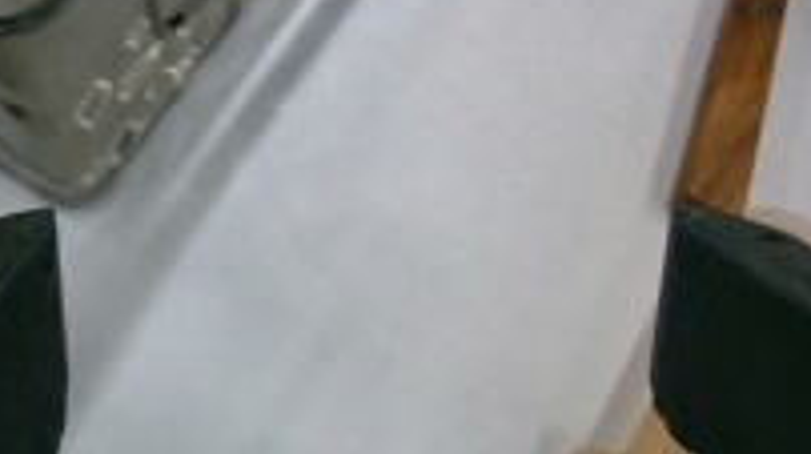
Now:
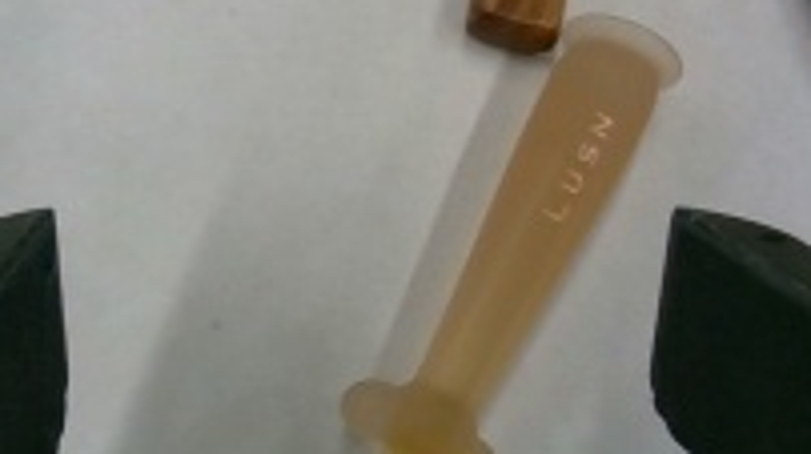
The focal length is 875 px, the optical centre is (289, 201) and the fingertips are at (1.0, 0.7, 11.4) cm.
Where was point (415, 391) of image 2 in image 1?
out of view
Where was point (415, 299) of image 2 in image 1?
[621, 396]
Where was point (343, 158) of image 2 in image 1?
[573, 285]
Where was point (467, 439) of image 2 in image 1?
out of view
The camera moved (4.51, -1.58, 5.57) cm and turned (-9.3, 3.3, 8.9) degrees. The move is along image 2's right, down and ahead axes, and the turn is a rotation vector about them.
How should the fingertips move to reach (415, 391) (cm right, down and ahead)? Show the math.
Same point in image 1: out of view, so can't triangulate
Estimated depth ≈ 13.5 cm
Right of the camera = (x - centre x) · depth / focal length = (415 - 289) · 13.5 / 875 = 1.9 cm
Down from the camera = (y - centre y) · depth / focal length = (391 - 201) · 13.5 / 875 = 2.9 cm
Offset = (right, down, depth) - fingertips = (1.9, 2.9, 13.5) - (1.0, 0.7, 11.4) = (0.9, 2.2, 2.1) cm
Between the fingers? no
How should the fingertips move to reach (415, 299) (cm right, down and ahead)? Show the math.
Same point in image 1: (621, 396)
Lens distortion: small
Without the rotation = (621, 396) rotated by (9.3, -3.3, -8.9) degrees = (574, 202)
Shift in x = 574 - 415 = 159 px
Pixels from centre = 574 - 289 = 285 px
Depth = (focal length · move right - pixels from centre · move ahead) / shift = (875 · 4.51 - 285 · 5.57) / 159 = (3946.25 - 1587.45) / 159 = 2358.8 / 159 = 14.8 cm
Right of the camera = (x - centre x) · depth / focal length = (415 - 289) · 14.8 / 875 = 2.1 cm
Down from the camera = (y - centre y) · depth / focal length = (299 - 201) · 14.8 / 875 = 1.7 cm
Offset = (right, down, depth) - fingertips = (2.1, 1.7, 14.8) - (1.0, 0.7, 11.4) = (1.1, 1.0, 3.4) cm
Between the fingers? no
